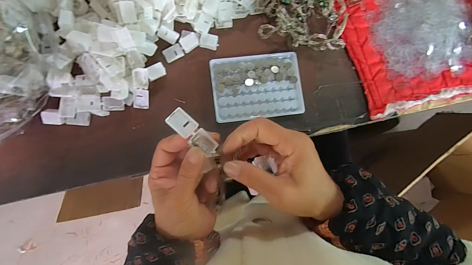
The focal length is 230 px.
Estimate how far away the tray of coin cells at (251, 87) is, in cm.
34.4
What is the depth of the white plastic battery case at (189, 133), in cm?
23.2
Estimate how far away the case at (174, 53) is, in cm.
34.0
